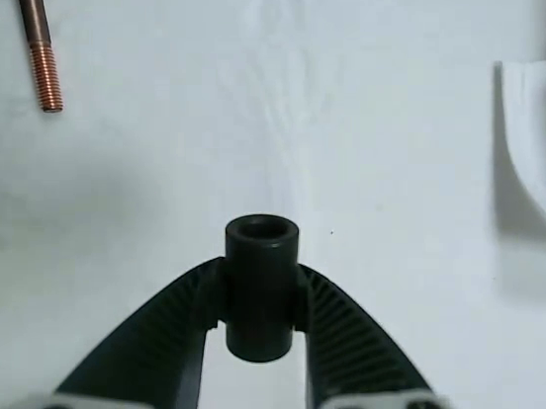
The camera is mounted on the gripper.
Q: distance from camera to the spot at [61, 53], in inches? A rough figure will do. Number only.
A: 8
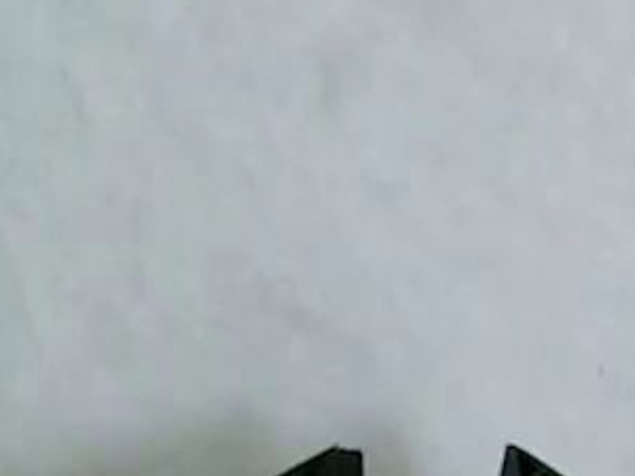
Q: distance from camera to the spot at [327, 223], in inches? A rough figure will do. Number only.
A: 6
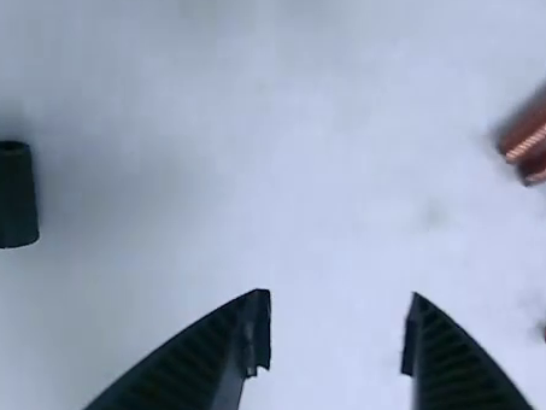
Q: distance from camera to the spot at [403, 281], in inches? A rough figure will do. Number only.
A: 8
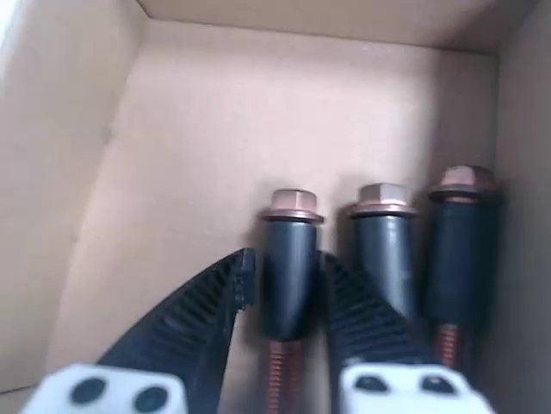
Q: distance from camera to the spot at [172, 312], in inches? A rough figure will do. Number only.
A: 4
